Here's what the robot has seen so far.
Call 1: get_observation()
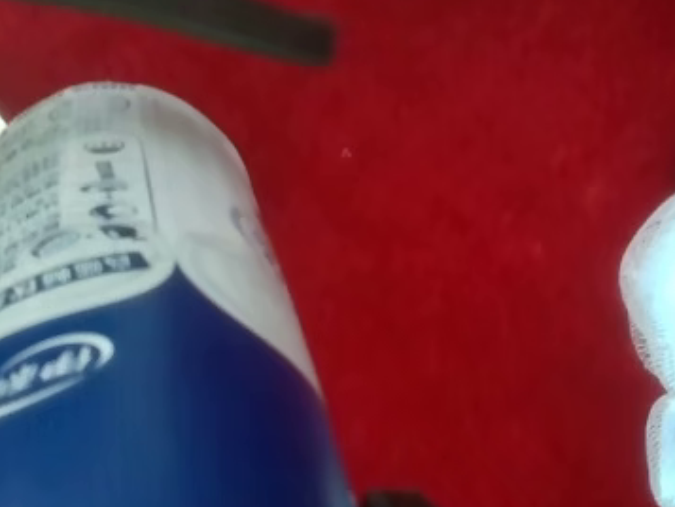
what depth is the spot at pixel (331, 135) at 19 inches
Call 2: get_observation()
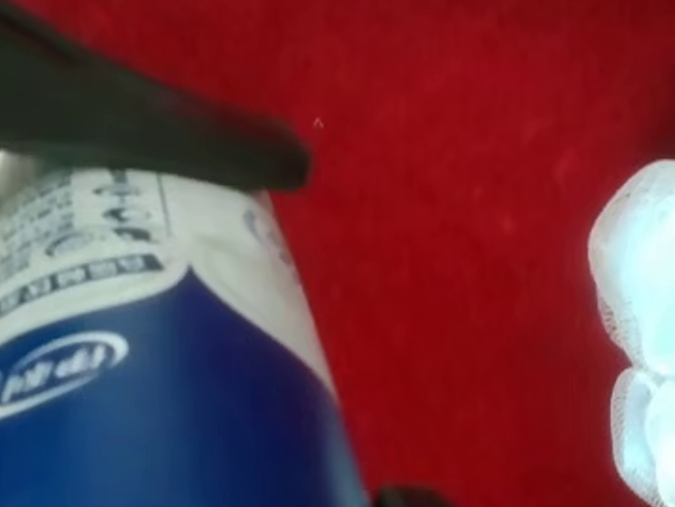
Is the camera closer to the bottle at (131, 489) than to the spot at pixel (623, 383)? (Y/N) Y
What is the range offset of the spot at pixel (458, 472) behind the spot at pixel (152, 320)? 13 inches
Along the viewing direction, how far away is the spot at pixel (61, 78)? 6 inches
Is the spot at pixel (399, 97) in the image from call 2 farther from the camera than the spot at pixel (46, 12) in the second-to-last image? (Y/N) N
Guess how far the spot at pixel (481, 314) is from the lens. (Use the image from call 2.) 17 inches
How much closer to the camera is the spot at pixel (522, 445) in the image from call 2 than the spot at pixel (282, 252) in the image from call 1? 3 inches
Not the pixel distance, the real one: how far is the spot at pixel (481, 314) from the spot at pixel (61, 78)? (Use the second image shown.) 12 inches
